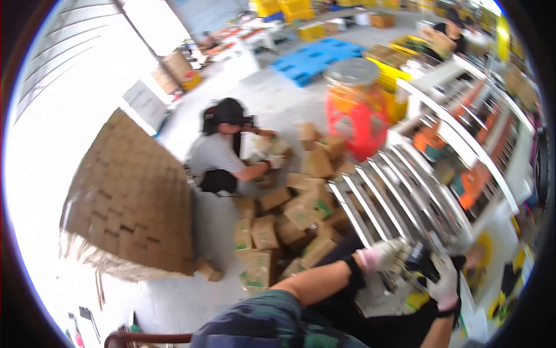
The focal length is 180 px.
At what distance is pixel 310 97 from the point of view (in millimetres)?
1817

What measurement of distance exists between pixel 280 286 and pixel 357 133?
97.6 cm

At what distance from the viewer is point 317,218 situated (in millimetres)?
792

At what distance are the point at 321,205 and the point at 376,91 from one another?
0.724 m

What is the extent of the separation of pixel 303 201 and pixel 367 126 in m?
0.658

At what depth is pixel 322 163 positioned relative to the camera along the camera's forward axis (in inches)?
40.39

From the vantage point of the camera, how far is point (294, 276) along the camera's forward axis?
0.305 metres

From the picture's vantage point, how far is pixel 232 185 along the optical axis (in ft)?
4.266

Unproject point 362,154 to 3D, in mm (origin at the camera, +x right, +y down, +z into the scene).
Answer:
(557, -97, 1111)

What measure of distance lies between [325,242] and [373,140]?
0.813 m

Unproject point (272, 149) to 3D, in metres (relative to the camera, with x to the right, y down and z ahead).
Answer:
(-0.065, -0.150, 1.407)

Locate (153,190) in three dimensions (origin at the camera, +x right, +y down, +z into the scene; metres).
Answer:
(-0.932, 0.159, 1.050)

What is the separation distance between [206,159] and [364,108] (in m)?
1.018

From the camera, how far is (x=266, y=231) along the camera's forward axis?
824mm

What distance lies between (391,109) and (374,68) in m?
0.555

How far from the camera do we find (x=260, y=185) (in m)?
1.277

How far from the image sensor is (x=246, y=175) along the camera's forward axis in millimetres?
1078

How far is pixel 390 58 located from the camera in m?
1.281
